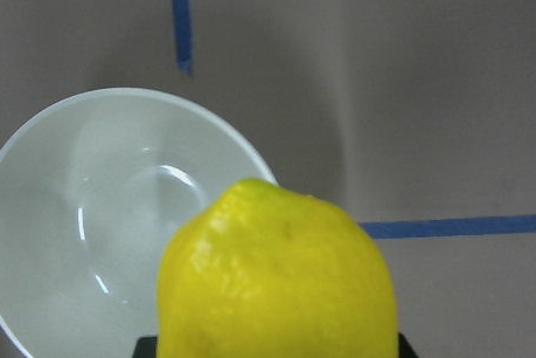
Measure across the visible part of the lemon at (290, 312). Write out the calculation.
Physical size ≈ 5.7 cm
Endpoints: (159, 312), (395, 312)
Apparent size = 395 − 159 = 236 px
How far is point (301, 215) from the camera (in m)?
0.130
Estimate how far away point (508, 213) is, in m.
0.302
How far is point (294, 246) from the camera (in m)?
0.123
